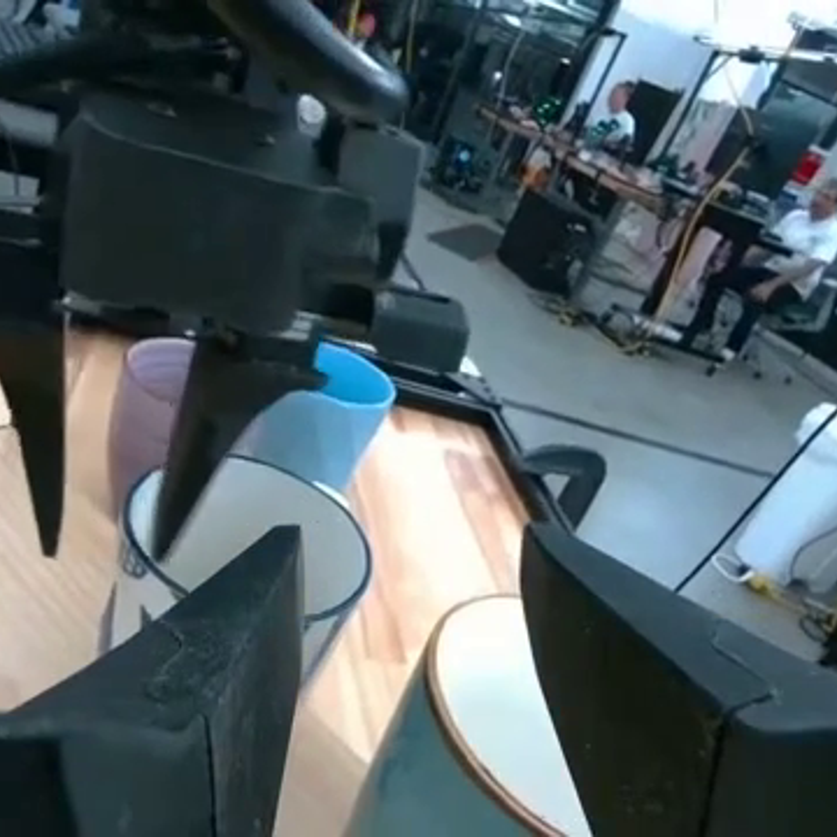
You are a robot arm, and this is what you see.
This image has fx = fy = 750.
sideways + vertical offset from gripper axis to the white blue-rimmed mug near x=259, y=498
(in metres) left by 0.045 m, down by 0.070 m
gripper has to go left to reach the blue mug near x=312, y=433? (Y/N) Y
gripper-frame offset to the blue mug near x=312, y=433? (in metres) left by 0.036 m, down by 0.129 m, forward by 0.377 m
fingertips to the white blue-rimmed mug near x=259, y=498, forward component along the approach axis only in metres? 0.159 m
